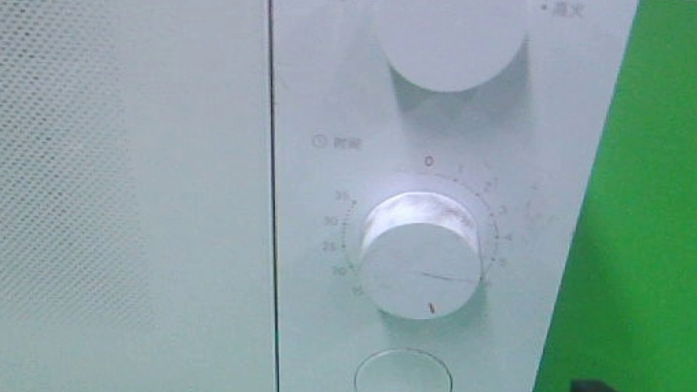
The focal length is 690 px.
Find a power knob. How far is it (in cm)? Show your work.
Position in the image: (457, 13)
Edges: (377, 22), (527, 22)
Size in the image = 527 - 377 = 150 px
Physical size ≈ 3.5 cm
Distance from the camera = focal length · physical size / size in the image = 690 · 3.5 / 150 = 16.1 cm
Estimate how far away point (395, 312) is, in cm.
21.2
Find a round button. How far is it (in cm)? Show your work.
Position in the image: (406, 384)
Edges: (355, 386), (452, 386)
Size in the image = 452 - 355 = 97 px
Physical size ≈ 3.5 cm
Distance from the camera = focal length · physical size / size in the image = 690 · 3.5 / 97 = 24.9 cm
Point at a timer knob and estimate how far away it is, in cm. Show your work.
Position in the image: (419, 266)
Edges: (419, 191), (419, 319)
Size in the image = 319 - 191 = 128 px
Physical size ≈ 3.9 cm
Distance from the camera = focal length · physical size / size in the image = 690 · 3.9 / 128 = 21.0 cm
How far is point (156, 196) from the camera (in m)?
0.211
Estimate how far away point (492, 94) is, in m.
0.187
